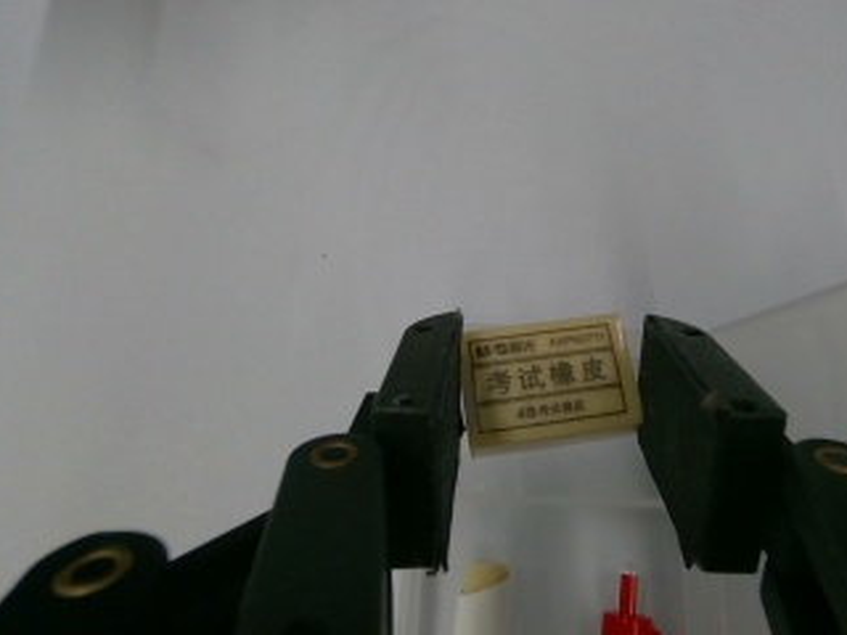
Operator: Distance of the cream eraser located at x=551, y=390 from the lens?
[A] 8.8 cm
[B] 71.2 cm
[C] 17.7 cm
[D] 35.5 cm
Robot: [A]
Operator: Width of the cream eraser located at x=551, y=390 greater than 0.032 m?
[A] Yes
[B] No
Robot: [B]
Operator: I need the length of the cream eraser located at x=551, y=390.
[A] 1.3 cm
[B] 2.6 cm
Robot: [B]
